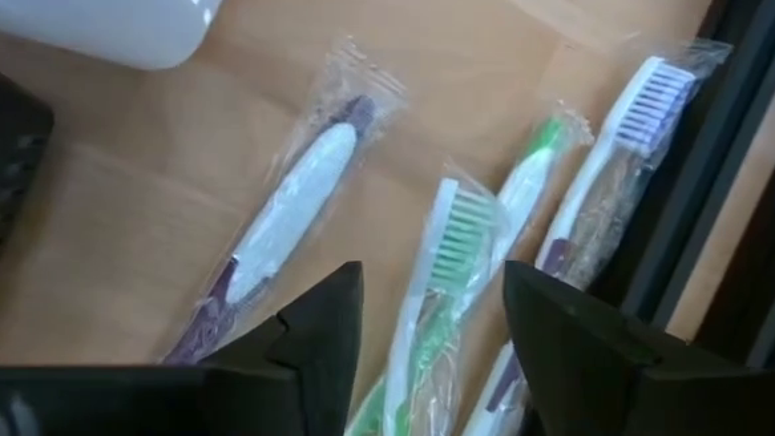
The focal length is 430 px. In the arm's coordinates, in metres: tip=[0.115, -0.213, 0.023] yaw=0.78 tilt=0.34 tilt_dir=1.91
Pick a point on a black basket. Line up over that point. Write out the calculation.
Black basket: pixel (8, 121)
Spot straight below the gripper: (412, 259)
Gap right in the picture ≈ -0.092 m
Gap up in the picture ≈ 0.036 m
Picture right, in the arm's axes = (cos(yaw), sin(yaw)) = (cos(0.78), sin(0.78)) = (0.711, 0.703)
Picture up, in the arm's axes = (-sin(yaw), cos(yaw)) = (-0.703, 0.711)
Move = gap right × picture right + gap up × picture up = -0.092 × (0.711, 0.703) + 0.036 × (-0.703, 0.711) = (-0.091, -0.039) m
Goal = tip + move = (0.115, -0.213) + (-0.091, -0.039) = (0.024, -0.252) m
Length of the move = √((-0.091)² + (-0.039)²) = 0.099 m
Already lined up (within 0.02 m)? 0.099 ≥ 0.02, so no
